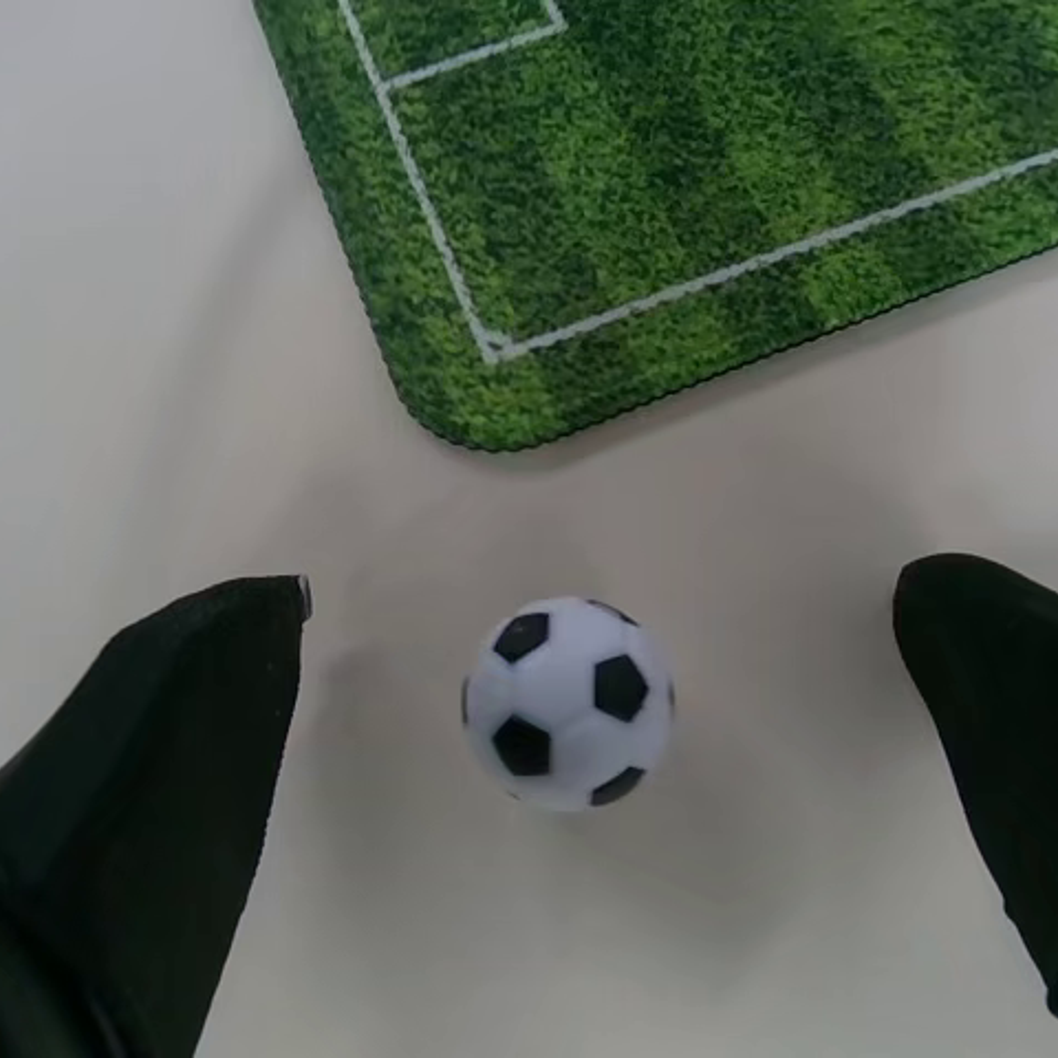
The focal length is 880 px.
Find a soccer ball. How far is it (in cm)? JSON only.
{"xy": [567, 702], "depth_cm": 8.8}
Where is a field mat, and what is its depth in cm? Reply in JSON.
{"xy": [761, 155], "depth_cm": 12.2}
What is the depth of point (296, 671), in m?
0.092
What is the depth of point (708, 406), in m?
0.115
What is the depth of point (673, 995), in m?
0.096
